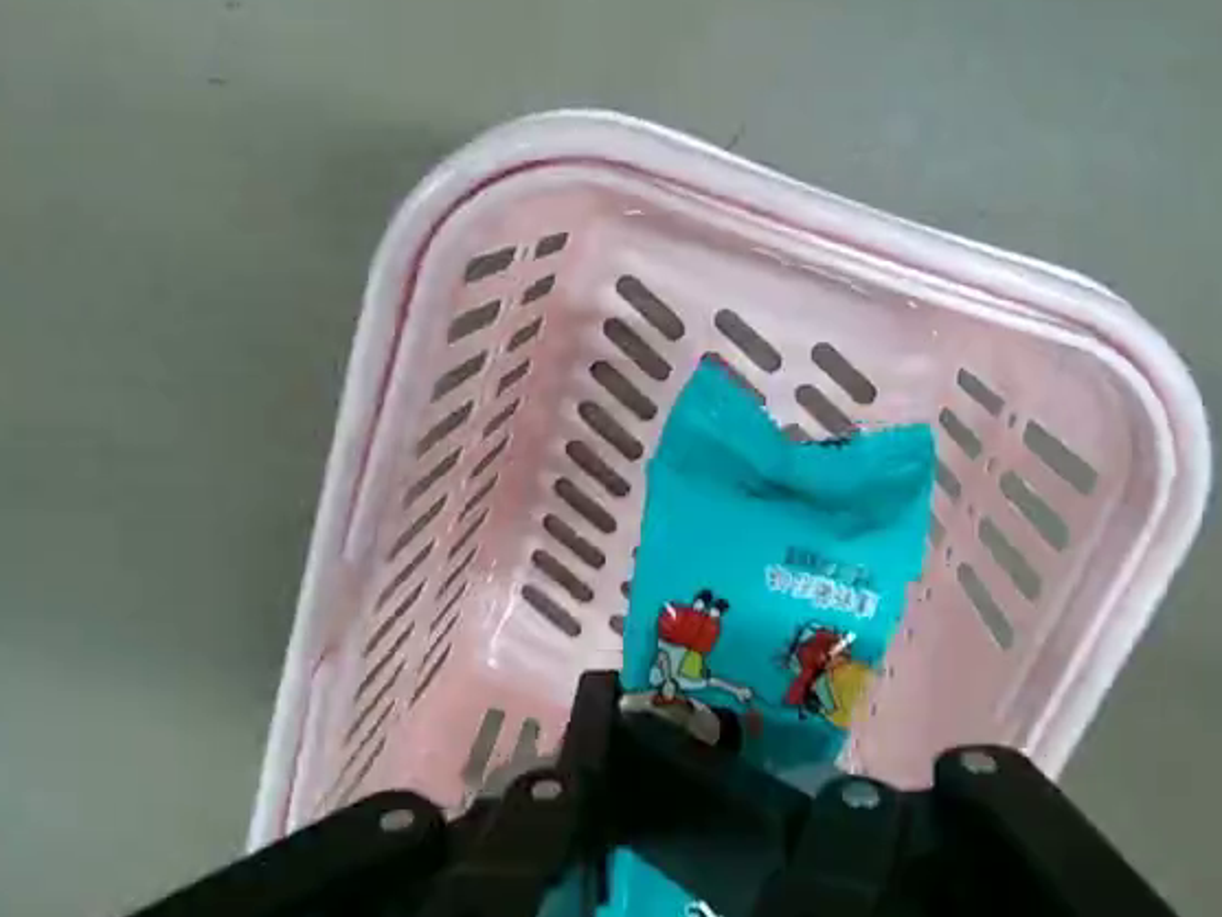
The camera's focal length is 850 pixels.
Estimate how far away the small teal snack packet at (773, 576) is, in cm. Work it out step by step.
Real size: about 4.4 cm
Opposite edges: (641, 536), (901, 615)
Apparent size = sqrt((901 - 641)^2 + (615 - 536)^2) = 272 px
Depth = focal length * real size / apparent size = 850 * 4.4 / 272 = 13.8 cm
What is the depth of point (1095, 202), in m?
0.32
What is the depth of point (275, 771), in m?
0.23
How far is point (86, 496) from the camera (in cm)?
37.7
